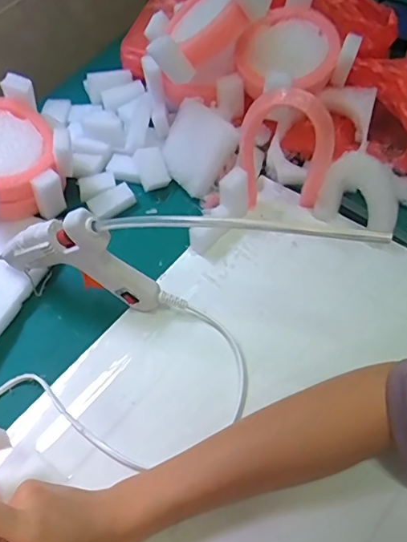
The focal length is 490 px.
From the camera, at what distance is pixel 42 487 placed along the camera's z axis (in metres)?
0.284

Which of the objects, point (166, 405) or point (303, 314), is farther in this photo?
point (303, 314)

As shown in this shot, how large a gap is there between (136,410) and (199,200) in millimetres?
235

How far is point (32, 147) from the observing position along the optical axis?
48.9 centimetres

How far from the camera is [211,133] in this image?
1.647 ft

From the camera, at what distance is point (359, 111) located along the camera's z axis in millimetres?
521

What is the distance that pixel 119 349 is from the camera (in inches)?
16.45

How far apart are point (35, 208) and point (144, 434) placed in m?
0.262

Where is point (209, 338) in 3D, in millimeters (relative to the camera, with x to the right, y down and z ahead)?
(5, 60, 420)

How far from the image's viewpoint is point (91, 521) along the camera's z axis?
11.13 inches

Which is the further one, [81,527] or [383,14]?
[383,14]

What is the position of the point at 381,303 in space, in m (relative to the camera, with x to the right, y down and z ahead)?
(0.160, 0.031, 0.446)

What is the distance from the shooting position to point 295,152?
1.769ft

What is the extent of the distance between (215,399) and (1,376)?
194mm

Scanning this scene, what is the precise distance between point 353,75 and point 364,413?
354mm

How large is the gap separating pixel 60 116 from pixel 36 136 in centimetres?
12.0

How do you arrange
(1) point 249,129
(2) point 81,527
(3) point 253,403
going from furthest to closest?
1. (1) point 249,129
2. (3) point 253,403
3. (2) point 81,527

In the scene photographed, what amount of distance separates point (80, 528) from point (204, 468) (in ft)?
0.305

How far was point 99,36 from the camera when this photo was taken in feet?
2.706

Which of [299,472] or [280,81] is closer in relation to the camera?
[299,472]

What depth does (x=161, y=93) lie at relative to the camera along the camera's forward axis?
0.563 m

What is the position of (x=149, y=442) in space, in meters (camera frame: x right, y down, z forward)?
(-0.042, 0.136, 0.368)

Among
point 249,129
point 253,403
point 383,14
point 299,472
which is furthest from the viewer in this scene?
point 383,14
